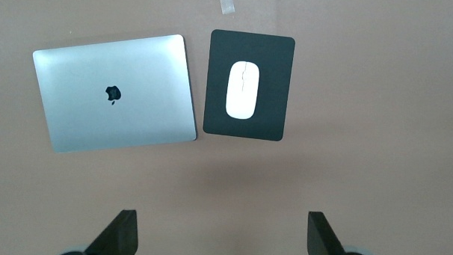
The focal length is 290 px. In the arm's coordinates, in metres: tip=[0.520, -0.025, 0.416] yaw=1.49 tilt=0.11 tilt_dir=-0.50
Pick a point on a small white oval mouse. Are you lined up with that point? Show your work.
Small white oval mouse: at (241, 96)
Where the gripper would land: (245, 101)
Gap right in the picture ≈ -0.007 m
Gap up in the picture ≈ 0.010 m
Picture right, in the arm's axes = (cos(yaw), sin(yaw)) = (cos(1.49), sin(1.49)) = (0.081, 0.997)
Picture up, in the arm's axes = (-sin(yaw), cos(yaw)) = (-0.997, 0.081)
Move = gap right × picture right + gap up × picture up = -0.007 × (0.081, 0.997) + 0.010 × (-0.997, 0.081) = (-0.011, -0.006) m
New position = tip + move = (0.520, -0.025) + (-0.011, -0.006) = (0.509, -0.031) m
Distance to move = √((-0.011)² + (-0.006)²) = 0.013 m
Lined up (within 0.02 m)? 0.013 < 0.02, so yes
